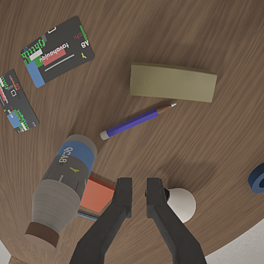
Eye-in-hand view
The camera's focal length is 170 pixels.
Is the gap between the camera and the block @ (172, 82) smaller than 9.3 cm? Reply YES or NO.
NO
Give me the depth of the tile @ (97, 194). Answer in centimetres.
About 26.9 cm.
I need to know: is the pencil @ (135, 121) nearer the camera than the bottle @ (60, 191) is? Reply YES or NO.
NO
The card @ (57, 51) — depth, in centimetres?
16.8 cm, roughly.
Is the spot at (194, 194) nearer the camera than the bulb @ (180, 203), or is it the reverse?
the bulb @ (180, 203)
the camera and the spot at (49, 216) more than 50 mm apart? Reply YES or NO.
YES
